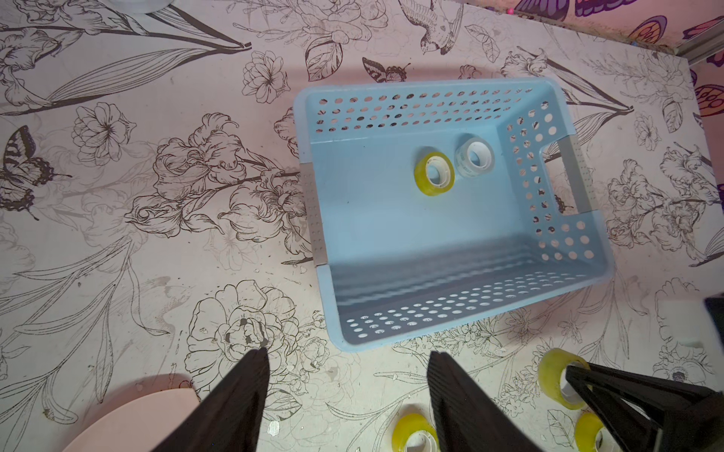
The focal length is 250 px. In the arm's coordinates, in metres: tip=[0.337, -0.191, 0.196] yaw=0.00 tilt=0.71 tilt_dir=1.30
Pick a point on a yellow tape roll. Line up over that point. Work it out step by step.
Yellow tape roll: at (433, 173)
Spot straight below the gripper: (312, 310)
Gap right in the image ≈ 0.146 m
Gap up in the image ≈ 0.151 m
Image right, in the arm's axes = (cos(yaw), sin(yaw)) = (cos(0.00), sin(0.00)) = (1.000, 0.000)
Image up, in the arm's axes = (-sin(yaw), cos(yaw)) = (0.000, 1.000)
Move = gap right · image right + gap up · image up = 0.146 · (1.000, 0.000) + 0.151 · (0.000, 1.000) = (0.146, 0.151) m
New position = tip + move = (0.337, -0.191) + (0.146, 0.151) = (0.483, -0.040) m
Distance to move = √(0.146² + 0.151²) = 0.210 m
Lined up already (within 0.02 m)? 0.210 ≥ 0.02, so no
